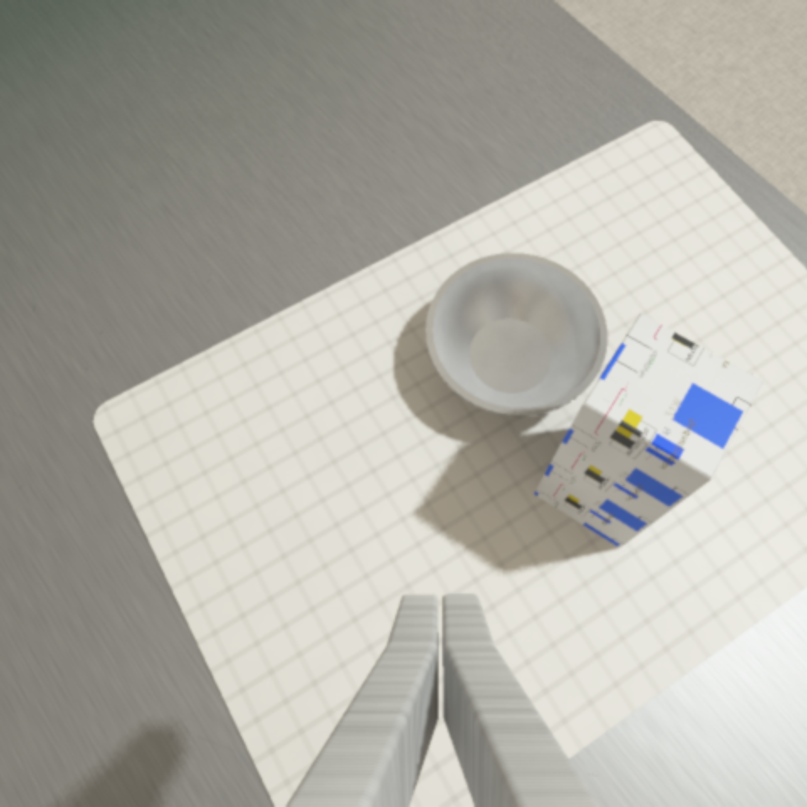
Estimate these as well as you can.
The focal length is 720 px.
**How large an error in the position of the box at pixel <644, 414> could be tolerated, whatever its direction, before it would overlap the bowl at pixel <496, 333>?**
6 mm

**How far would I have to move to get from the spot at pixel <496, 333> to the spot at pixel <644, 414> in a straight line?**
174 mm

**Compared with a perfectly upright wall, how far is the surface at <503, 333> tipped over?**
90 degrees

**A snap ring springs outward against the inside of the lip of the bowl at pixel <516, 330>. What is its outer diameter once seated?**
94 mm

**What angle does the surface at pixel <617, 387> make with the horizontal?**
0 degrees

